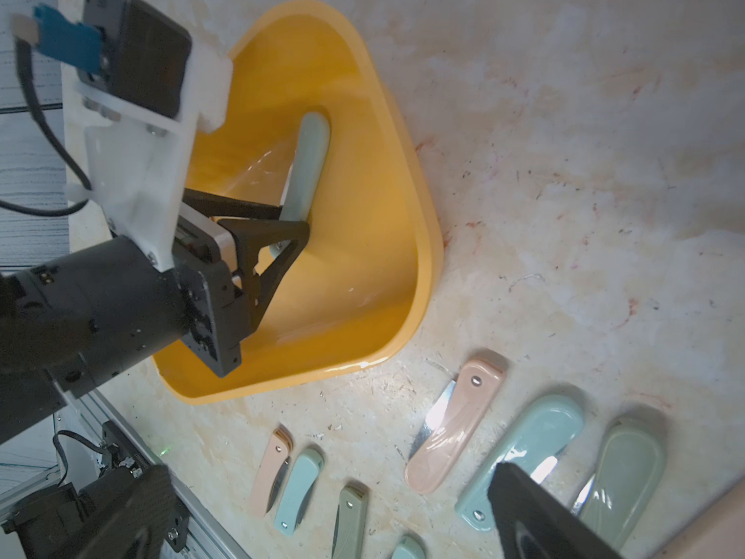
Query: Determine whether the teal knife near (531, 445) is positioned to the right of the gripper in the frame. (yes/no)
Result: yes
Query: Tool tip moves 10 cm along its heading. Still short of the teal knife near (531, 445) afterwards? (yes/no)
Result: no
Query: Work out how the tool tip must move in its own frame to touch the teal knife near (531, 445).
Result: right 10.4 cm / down 6.2 cm / forward 5.8 cm
